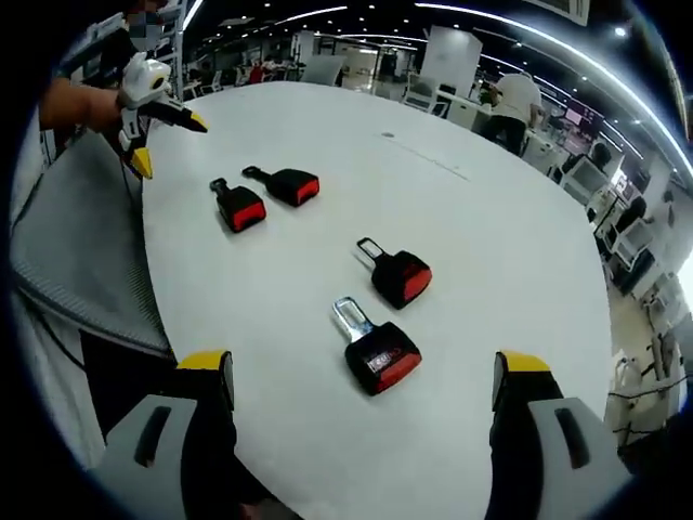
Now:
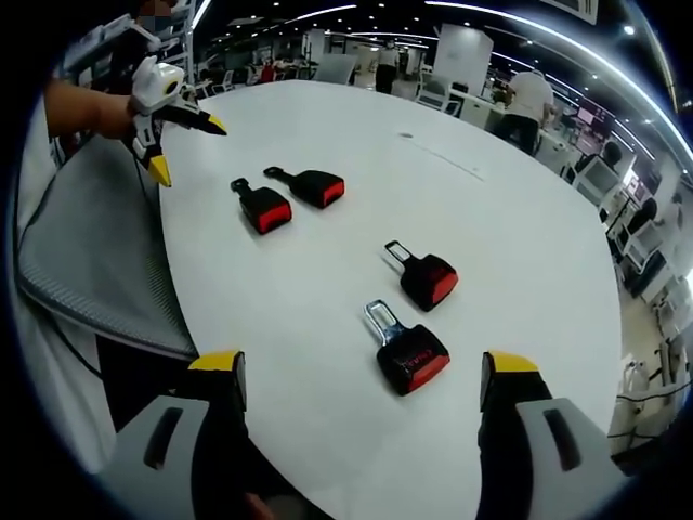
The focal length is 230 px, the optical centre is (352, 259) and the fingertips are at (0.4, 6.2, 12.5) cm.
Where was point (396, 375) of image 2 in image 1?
[365, 374]
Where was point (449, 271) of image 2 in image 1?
[422, 267]
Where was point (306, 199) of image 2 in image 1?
[281, 198]
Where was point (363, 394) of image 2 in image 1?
[333, 394]
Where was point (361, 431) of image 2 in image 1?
[332, 432]
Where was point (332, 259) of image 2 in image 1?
[305, 256]
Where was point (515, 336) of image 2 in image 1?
[499, 333]
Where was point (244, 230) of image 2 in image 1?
[219, 228]
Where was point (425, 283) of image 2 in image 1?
[396, 279]
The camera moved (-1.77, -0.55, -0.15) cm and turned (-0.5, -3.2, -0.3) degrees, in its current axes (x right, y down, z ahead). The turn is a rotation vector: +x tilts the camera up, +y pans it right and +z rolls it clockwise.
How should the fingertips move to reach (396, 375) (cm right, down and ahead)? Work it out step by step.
Same point in image 1: (365, 374)
Lens distortion: too large to triangulate
Estimated depth ≈ 16.6 cm
Right of the camera ≈ 3.6 cm
Down from the camera ≈ 9.3 cm
Offset = (right, down, depth) − fingertips = (3.6, 9.3, 16.6) − (0.4, 6.2, 12.5) = (3.2, 3.1, 4.1) cm
If I closed now, would that point be between the fingertips? no
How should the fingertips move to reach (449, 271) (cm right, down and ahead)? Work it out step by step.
Same point in image 1: (422, 267)
Lens distortion: too large to triangulate
Estimated depth ≈ 23.1 cm
Right of the camera ≈ 10.4 cm
Down from the camera ≈ 1.3 cm
Offset = (right, down, depth) − fingertips = (10.4, 1.3, 23.1) − (0.4, 6.2, 12.5) = (10.0, -4.9, 10.6) cm
If I closed now, would that point be between the fingertips? no
